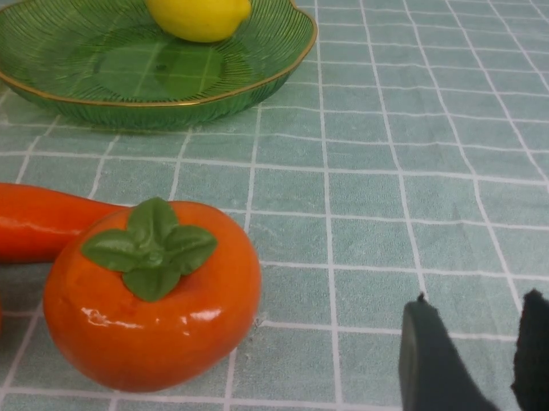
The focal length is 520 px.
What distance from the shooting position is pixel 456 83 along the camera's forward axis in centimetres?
43.8

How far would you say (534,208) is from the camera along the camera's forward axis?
1.067ft

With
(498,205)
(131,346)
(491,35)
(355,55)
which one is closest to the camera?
(131,346)

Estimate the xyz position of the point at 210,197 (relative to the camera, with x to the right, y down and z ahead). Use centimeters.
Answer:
(-3.9, -0.5, 32.1)

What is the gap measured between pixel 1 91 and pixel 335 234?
282mm

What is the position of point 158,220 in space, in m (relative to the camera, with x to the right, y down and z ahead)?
(-0.049, 0.006, 0.219)

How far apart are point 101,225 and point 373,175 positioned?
0.613 feet

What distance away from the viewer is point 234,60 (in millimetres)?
447

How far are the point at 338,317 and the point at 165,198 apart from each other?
5.11 inches

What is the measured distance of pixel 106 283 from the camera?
0.197m

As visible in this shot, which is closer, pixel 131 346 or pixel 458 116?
pixel 131 346

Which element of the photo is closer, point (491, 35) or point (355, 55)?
point (355, 55)

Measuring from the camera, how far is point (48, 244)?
26.1cm

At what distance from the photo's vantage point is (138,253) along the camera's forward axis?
205 mm

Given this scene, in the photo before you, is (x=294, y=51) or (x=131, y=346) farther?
(x=294, y=51)

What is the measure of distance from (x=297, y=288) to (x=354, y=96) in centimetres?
20.2

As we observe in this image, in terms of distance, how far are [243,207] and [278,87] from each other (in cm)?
11.3

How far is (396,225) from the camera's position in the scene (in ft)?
1.015

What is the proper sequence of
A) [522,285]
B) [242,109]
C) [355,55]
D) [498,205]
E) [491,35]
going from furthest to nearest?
1. [491,35]
2. [355,55]
3. [242,109]
4. [498,205]
5. [522,285]

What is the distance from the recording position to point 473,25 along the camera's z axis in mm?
523

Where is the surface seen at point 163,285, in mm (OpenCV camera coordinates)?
(-42, 30, 196)

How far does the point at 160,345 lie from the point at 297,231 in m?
0.130

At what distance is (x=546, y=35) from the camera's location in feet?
1.684
